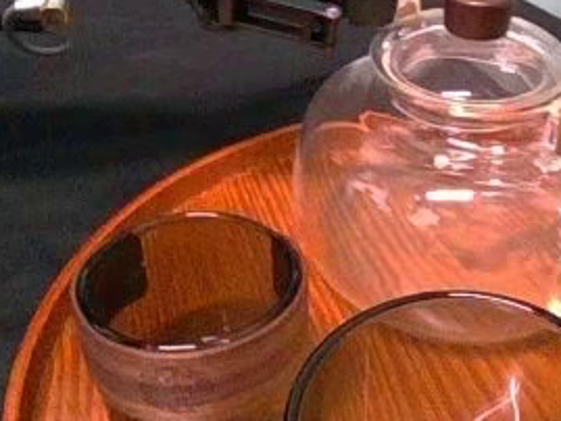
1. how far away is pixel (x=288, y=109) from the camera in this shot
47.8cm
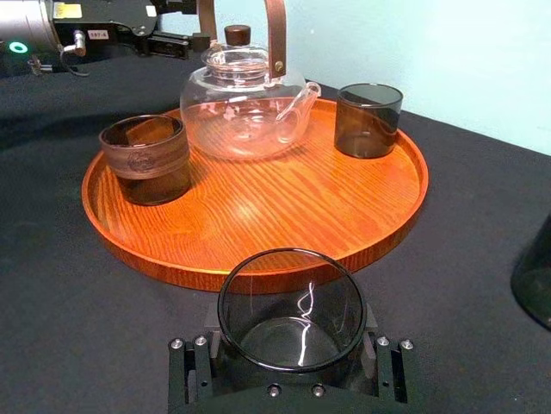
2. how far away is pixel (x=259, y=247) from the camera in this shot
25.9cm
